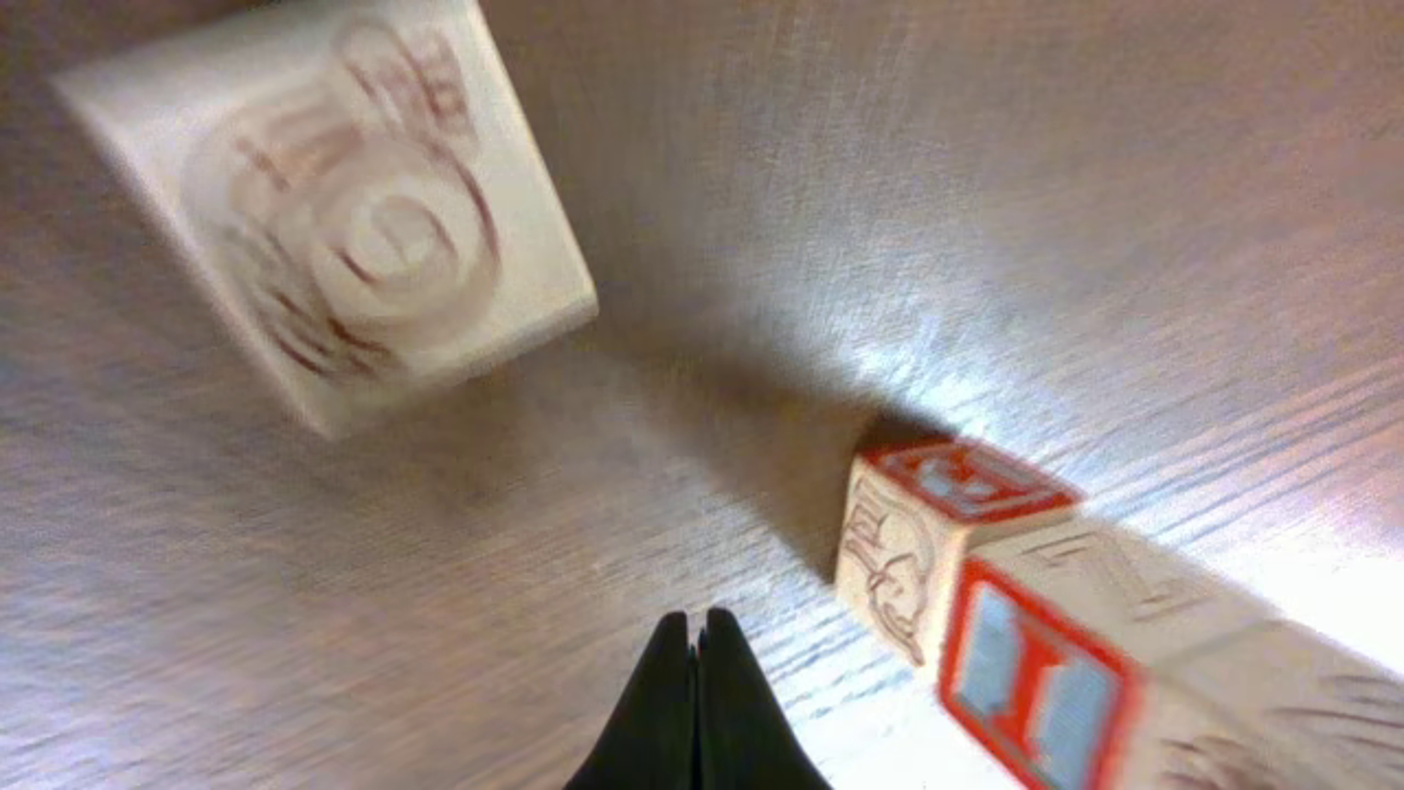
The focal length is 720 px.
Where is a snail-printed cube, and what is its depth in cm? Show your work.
Location: (310, 130)
Edges: (185, 260), (522, 118)
Span in the image = √((522 − 185)² + (260 − 118)²) = 366 px
Actual span ≈ 3.0 cm
Depth = focal length × actual span / span in the image = 720 × 3.0 / 366 = 5.9 cm
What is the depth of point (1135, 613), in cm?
9.4
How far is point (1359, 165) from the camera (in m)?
0.178
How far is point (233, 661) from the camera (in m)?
0.098
